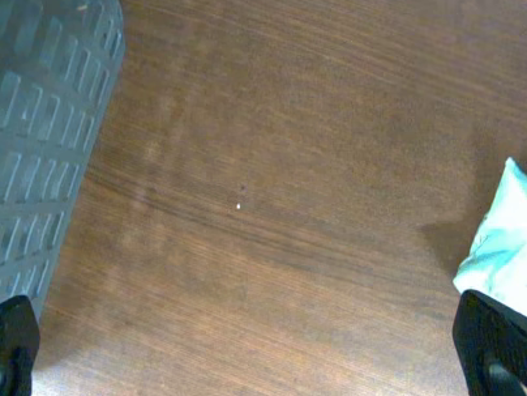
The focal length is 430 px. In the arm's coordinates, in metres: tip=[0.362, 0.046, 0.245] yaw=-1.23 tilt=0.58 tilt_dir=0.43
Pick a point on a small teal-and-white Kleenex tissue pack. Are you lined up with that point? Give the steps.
Small teal-and-white Kleenex tissue pack: at (518, 268)
Going straight down, the gripper lands at: (265, 246)
Offset right in the picture: about 0.184 m
Offset up in the picture: about -0.011 m
Picture right, in the arm's axes = (cos(yaw), sin(yaw)) = (cos(-1.23), sin(-1.23)) = (0.334, -0.942)
Picture up, in the arm's axes = (-sin(yaw), cos(yaw)) = (0.942, 0.334)
Move = offset right * picture right + offset up * picture up = 0.184 * (0.334, -0.942) + (-0.011) * (0.942, 0.334) = (0.051, -0.177) m
New position = tip + move = (0.362, 0.046) + (0.051, -0.177) = (0.413, -0.131) m
Distance to move = sqrt(0.051^2 + (-0.177)^2) = 0.184 m
Lined up (within 0.02 m)? 0.184 >= 0.02, so no
